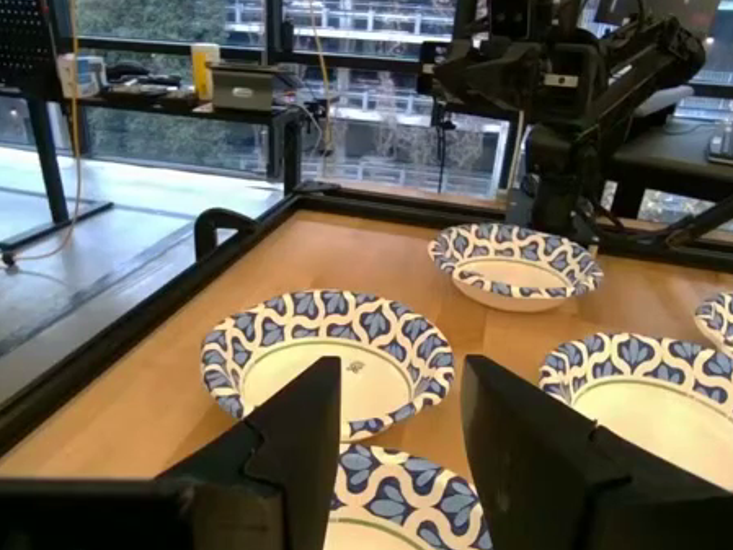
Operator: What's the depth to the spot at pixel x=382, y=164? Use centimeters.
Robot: 320.3 cm
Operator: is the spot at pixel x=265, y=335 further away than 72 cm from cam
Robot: No
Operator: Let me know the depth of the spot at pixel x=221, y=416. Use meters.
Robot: 0.385 m
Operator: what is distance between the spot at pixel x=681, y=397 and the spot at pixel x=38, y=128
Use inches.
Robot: 115.9 in
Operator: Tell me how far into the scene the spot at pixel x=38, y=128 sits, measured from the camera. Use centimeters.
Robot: 254.9 cm
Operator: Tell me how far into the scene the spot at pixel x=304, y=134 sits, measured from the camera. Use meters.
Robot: 2.266 m
